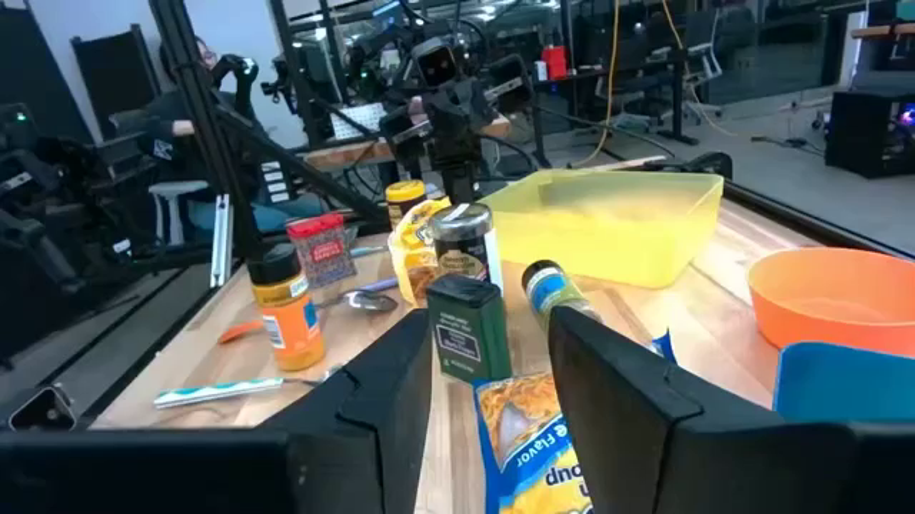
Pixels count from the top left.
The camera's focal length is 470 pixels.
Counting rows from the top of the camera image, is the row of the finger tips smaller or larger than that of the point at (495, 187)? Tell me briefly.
The row number is larger for the finger tips.
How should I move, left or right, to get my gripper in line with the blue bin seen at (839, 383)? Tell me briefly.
Right.
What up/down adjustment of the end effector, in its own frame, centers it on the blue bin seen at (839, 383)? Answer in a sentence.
Go 9.3 cm down.
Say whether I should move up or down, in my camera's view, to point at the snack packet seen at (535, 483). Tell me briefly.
Down, as the camera sees it.
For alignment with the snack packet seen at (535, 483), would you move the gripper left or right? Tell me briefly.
Right for the snack packet seen at (535, 483).
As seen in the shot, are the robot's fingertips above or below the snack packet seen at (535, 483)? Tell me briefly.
The robot's fingertips appear above the snack packet seen at (535, 483) in the shot.
